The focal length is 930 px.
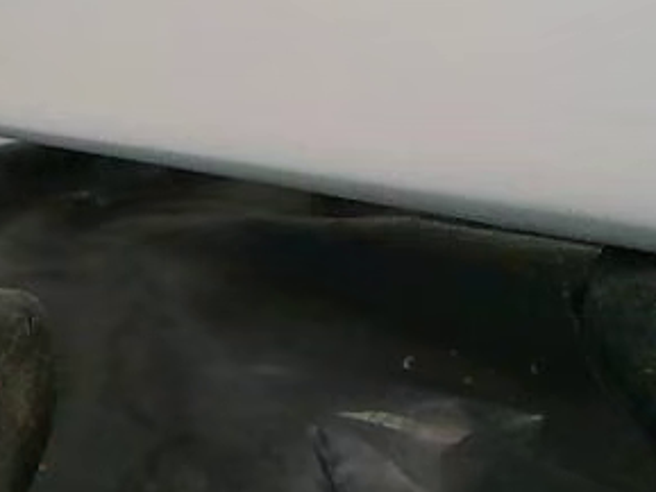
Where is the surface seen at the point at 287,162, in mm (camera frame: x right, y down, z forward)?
(-5, -10, 114)

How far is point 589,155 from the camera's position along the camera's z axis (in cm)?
9.0

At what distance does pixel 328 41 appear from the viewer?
0.357 ft

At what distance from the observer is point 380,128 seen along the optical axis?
0.104m

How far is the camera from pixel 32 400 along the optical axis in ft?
0.305

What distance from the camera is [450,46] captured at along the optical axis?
0.099 metres

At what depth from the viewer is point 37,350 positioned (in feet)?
0.312

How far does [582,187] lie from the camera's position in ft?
0.299

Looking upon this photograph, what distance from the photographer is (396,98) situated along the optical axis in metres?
0.103

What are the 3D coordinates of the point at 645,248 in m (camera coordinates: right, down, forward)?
(0.030, 0.000, 0.091)

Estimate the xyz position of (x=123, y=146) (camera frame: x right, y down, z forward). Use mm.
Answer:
(-31, -15, 136)

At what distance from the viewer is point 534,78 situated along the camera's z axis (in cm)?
9.3
